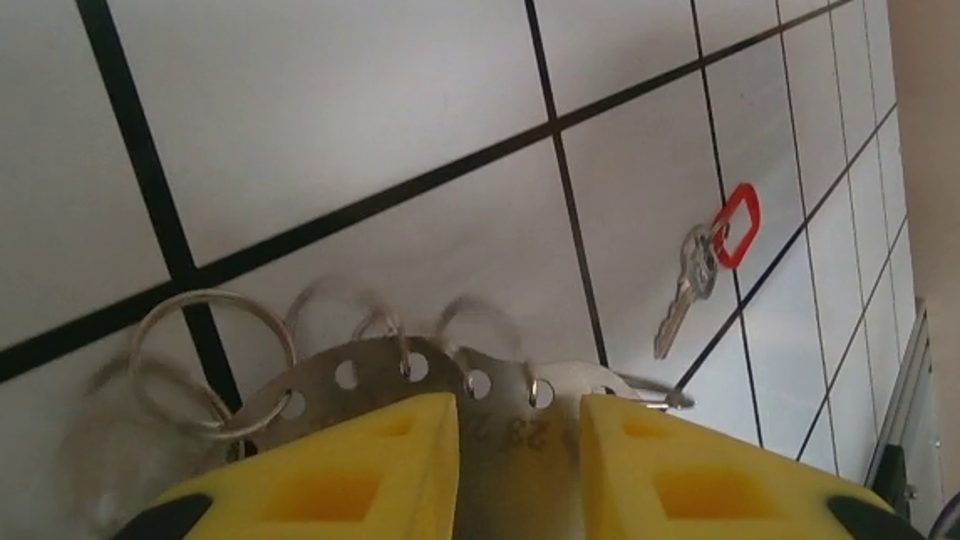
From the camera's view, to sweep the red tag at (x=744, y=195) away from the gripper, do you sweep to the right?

Yes

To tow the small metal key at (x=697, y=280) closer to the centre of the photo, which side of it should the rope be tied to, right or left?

Left

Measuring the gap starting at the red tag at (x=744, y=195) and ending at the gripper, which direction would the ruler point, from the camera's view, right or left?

Left

